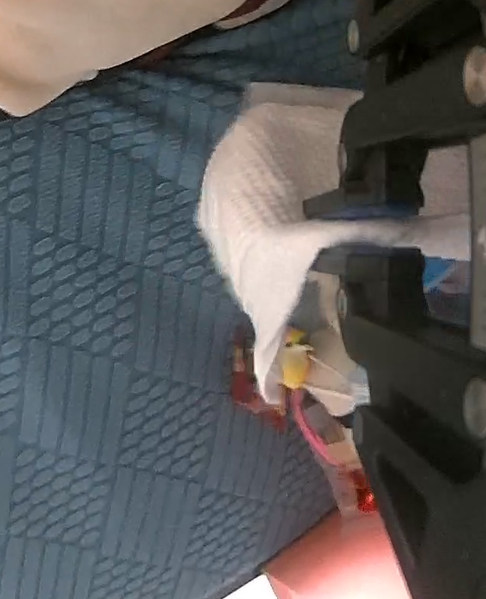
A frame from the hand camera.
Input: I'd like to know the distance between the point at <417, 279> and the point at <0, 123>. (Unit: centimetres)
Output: 26.5 cm.
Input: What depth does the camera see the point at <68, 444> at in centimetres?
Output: 32.2 cm.
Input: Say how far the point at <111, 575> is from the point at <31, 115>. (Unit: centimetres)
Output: 30.4 cm.
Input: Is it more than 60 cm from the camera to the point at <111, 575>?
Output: No.
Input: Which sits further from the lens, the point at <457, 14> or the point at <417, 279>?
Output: The point at <417, 279>.
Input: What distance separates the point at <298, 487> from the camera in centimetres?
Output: 41.8 cm.
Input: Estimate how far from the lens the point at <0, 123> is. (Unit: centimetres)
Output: 28.2 cm.
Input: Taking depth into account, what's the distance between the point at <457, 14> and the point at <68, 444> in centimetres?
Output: 31.7 cm.
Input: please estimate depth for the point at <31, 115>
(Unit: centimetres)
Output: 29.1 cm.
